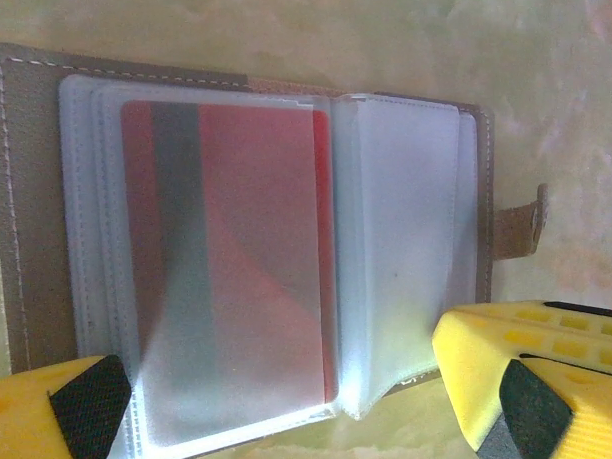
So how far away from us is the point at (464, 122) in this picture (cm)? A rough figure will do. 15 cm.
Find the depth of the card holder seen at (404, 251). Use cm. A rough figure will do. 13 cm.
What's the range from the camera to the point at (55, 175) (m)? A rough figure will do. 0.09 m.
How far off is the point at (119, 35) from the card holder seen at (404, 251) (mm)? 104 mm.
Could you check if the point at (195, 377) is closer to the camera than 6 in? Yes.
